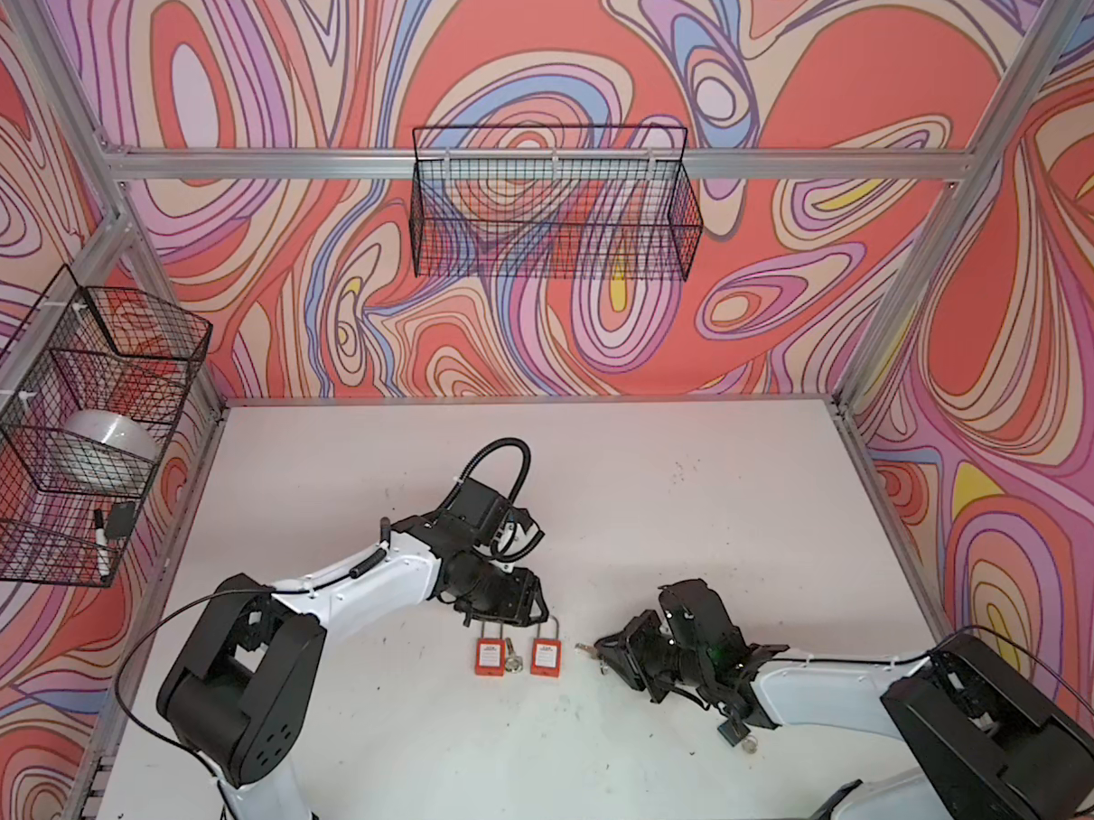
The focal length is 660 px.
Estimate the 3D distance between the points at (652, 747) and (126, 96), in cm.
108.2
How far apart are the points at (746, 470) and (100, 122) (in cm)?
109.3
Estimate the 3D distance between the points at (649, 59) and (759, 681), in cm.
77.0
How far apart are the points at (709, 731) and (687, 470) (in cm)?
44.3
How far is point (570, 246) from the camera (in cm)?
105.0
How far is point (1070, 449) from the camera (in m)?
0.778
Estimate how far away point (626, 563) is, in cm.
101.2
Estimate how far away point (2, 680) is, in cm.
73.9
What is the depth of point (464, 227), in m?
1.029
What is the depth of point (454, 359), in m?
1.210
